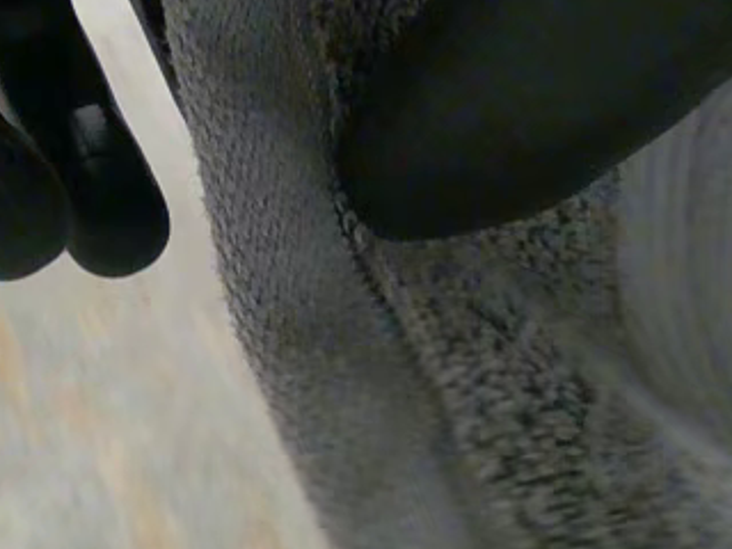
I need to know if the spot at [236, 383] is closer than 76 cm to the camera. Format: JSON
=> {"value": true}
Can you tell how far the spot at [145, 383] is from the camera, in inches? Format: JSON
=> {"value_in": 19.9}
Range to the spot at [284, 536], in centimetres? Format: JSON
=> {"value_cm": 50.1}
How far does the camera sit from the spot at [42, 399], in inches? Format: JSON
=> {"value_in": 19.5}
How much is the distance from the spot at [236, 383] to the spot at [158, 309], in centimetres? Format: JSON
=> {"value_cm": 6.2}
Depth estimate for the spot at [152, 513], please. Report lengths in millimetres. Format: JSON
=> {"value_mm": 493}
